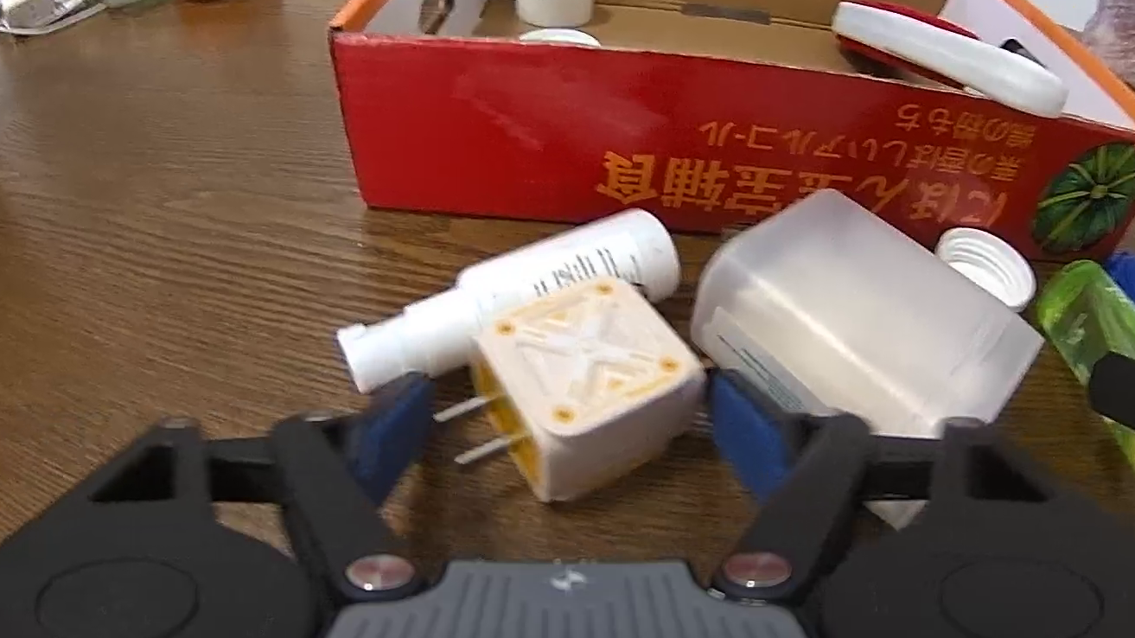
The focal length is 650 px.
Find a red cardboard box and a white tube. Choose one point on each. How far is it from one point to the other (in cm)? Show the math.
Red cardboard box: at (721, 102), depth ≈ 18.9 cm
White tube: at (629, 246), depth ≈ 18.2 cm
Offset across the image ≈ 5.2 cm
Depth offset = 18.9 − 18.2 = 0.7 cm
Distance = √(offset across the image² + depth offset²) = √(5.2² + 0.7²) = 5.2 cm
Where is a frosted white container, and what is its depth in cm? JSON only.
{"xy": [826, 305], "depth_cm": 15.0}
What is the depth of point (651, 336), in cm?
14.2
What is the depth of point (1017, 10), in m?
0.295
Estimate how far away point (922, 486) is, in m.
0.087
